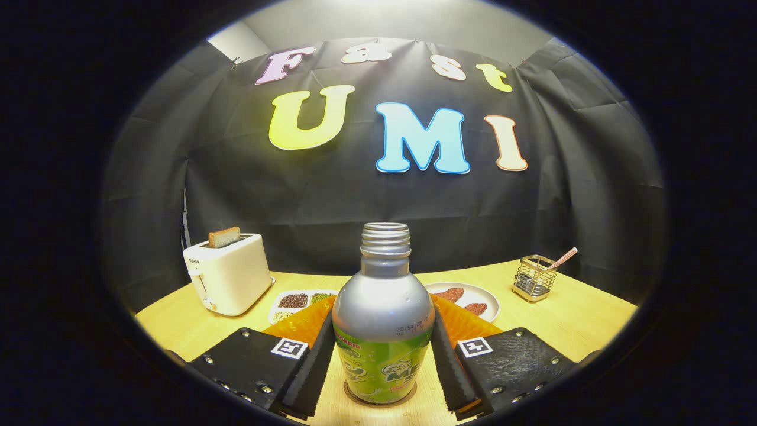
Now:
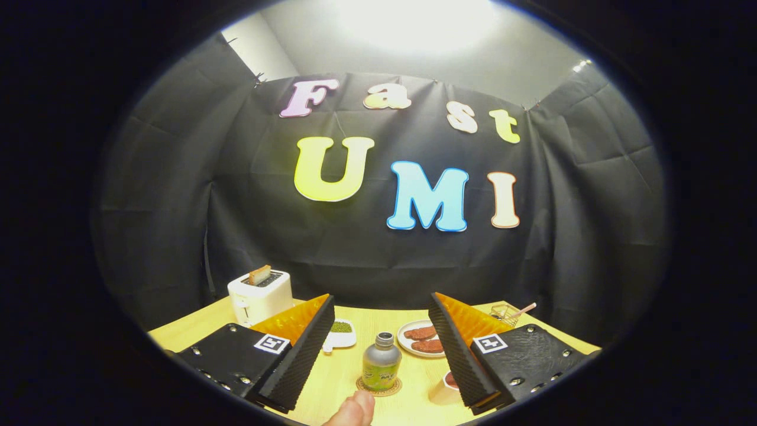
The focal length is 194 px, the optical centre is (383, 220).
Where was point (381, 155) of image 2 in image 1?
[364, 100]
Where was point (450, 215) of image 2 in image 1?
[450, 155]
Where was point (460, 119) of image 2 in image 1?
[446, 68]
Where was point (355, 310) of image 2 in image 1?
[347, 278]
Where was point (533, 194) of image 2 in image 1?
[536, 141]
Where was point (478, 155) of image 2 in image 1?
[470, 100]
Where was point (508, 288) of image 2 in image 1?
[525, 245]
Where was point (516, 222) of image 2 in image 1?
[523, 165]
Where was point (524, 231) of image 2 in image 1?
[534, 177]
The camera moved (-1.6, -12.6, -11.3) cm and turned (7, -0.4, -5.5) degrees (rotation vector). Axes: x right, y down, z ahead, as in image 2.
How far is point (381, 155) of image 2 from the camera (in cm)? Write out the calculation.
Same point in image 1: (364, 100)
Lens distortion: too large to triangulate
Estimated depth ≈ 71.7 cm
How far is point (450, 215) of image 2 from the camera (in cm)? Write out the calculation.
Same point in image 1: (450, 155)
Lens distortion: too large to triangulate
Estimated depth ≈ 72.7 cm
